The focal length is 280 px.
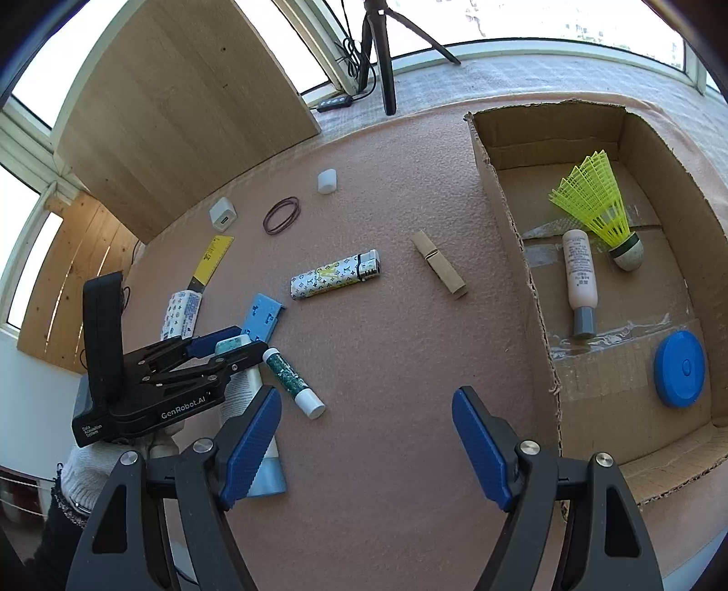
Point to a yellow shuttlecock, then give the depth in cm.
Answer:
(592, 200), 13.0 cm

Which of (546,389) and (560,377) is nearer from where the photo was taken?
(546,389)

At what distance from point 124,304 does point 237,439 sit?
2.252 ft

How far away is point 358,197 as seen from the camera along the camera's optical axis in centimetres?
26.2

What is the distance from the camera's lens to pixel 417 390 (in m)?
0.179

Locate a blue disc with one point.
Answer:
(680, 368)

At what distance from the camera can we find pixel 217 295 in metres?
0.308

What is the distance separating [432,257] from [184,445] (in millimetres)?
330

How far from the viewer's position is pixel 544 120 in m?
0.149

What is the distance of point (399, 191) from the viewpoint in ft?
0.801

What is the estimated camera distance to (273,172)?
1.183ft

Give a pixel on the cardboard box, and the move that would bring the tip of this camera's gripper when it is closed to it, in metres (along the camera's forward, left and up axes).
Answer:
(505, 218), offset (0.005, -0.076, 0.090)

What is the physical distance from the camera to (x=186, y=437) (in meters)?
0.255

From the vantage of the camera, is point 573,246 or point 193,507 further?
point 573,246

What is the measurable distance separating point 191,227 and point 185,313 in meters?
0.233

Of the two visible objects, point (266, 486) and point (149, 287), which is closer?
point (266, 486)

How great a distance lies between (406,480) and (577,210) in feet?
0.714

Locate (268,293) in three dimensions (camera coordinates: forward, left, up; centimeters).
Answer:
(26.8, 9.6, 2.1)

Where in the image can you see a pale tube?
(579, 277)

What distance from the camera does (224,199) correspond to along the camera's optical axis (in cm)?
35.6

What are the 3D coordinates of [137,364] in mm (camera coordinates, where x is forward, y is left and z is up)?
(172, 187, -41)
